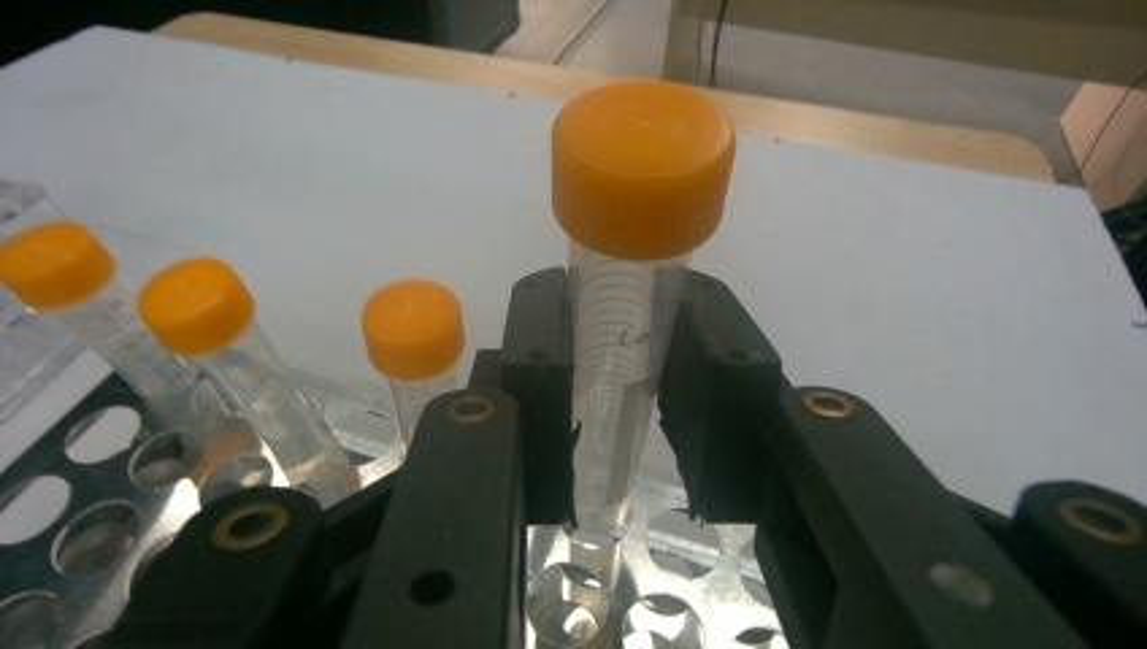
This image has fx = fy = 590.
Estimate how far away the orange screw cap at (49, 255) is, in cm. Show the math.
Actual size ~ 2.0 cm
Edge pixels: (36, 228), (74, 303)
Size in pixels = sqrt((74 - 36)**2 + (303 - 228)**2) = 84 px
Depth = focal length * actual size / size in pixels = 590 * 2.0 / 84 = 14.0 cm
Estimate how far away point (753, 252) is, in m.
0.334
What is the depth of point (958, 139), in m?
0.457
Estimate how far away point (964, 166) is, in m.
0.432
